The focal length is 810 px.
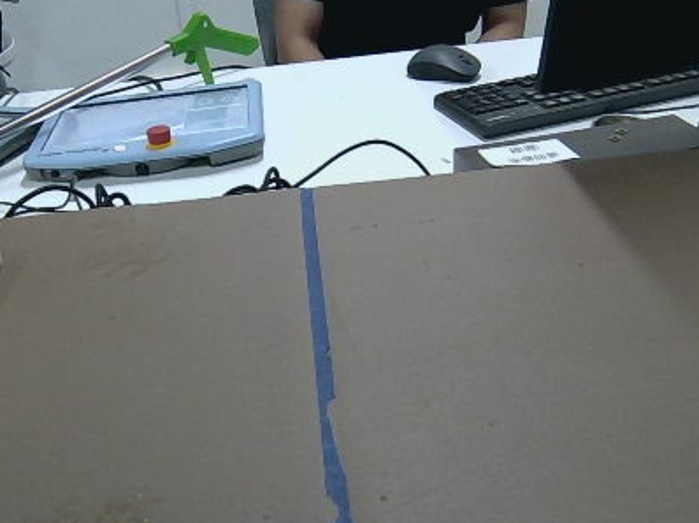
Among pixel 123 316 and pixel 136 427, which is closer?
pixel 136 427

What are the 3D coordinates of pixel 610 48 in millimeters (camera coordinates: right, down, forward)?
(219, -180, 718)

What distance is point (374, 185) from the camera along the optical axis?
662mm

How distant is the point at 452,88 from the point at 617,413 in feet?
2.620

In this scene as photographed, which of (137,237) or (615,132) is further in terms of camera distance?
(615,132)

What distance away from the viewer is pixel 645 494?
1.231 feet

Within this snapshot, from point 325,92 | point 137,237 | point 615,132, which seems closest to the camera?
point 137,237

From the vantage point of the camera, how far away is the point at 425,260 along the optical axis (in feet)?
1.835

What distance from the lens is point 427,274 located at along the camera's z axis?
21.40 inches

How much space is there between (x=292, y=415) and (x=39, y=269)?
25.7cm

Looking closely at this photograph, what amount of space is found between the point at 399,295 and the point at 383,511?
180 mm

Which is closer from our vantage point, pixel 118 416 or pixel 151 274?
pixel 118 416

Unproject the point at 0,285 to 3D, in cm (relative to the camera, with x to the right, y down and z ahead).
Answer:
(-24.9, 1.7, 55.9)

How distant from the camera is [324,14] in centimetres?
152.5

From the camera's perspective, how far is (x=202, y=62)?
1175 millimetres

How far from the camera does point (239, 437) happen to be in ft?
1.361

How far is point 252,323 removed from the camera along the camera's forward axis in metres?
0.504

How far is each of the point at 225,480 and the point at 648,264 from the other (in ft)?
1.020

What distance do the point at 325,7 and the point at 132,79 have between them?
0.468 meters

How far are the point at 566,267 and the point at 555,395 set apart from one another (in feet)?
0.431

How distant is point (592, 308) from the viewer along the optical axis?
0.503 metres

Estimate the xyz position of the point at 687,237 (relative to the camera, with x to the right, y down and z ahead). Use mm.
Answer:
(224, -16, 567)

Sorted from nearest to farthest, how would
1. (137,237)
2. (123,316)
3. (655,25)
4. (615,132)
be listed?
1. (123,316)
2. (137,237)
3. (655,25)
4. (615,132)
